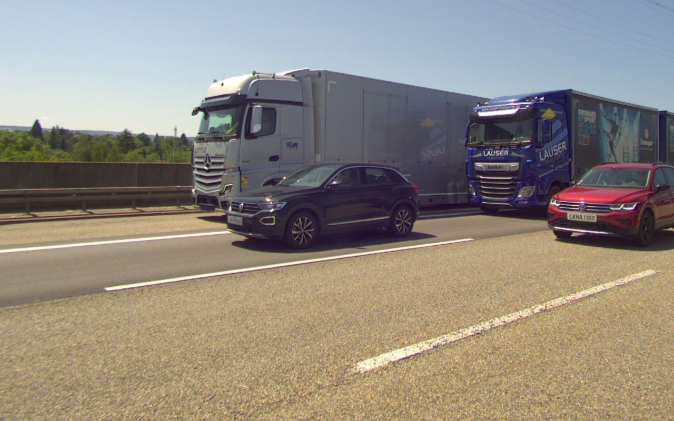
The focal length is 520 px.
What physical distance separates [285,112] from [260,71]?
3.94ft

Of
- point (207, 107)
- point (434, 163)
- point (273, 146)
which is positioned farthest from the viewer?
point (434, 163)

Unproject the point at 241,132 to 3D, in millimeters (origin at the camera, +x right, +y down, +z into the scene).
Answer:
(-2423, -1916, 13176)

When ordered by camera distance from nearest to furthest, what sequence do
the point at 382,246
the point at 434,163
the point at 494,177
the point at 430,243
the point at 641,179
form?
the point at 382,246, the point at 430,243, the point at 641,179, the point at 494,177, the point at 434,163

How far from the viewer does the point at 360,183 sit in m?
10.3

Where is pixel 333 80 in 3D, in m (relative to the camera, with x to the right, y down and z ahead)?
(-0.10, -3.56, 14.61)

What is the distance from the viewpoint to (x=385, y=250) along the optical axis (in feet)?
31.2

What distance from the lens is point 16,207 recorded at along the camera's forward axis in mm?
14096

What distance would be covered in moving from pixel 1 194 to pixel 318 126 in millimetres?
8016

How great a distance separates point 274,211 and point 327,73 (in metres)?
6.67

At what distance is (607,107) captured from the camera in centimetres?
1792

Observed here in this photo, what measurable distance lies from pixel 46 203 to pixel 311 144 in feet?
24.5

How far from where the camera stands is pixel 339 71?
1464 centimetres

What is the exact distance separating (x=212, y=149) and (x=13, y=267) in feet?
22.8

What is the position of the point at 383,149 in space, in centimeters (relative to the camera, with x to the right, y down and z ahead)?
(144, -183, 1609)

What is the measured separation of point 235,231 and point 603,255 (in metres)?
6.38

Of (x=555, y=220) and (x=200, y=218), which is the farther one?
(x=200, y=218)

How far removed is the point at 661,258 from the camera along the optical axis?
8.67 metres

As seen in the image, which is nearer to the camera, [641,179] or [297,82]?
[641,179]

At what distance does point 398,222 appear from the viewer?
1089cm

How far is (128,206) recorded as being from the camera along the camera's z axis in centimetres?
1575

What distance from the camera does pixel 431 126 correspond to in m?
17.4

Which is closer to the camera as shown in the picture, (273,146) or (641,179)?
(641,179)
